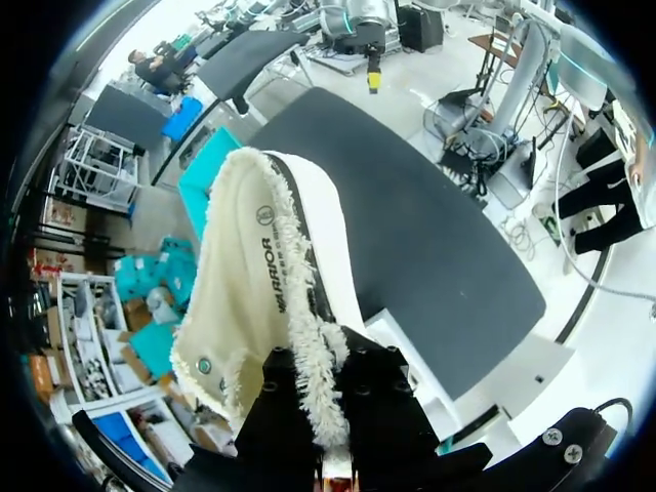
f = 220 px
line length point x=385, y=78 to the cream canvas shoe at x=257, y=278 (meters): 2.140
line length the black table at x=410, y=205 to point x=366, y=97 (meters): 1.482
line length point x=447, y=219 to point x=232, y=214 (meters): 0.561
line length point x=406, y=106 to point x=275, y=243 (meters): 1.823
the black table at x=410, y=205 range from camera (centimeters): 56.6
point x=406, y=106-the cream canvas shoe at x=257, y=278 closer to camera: cream canvas shoe at x=257, y=278
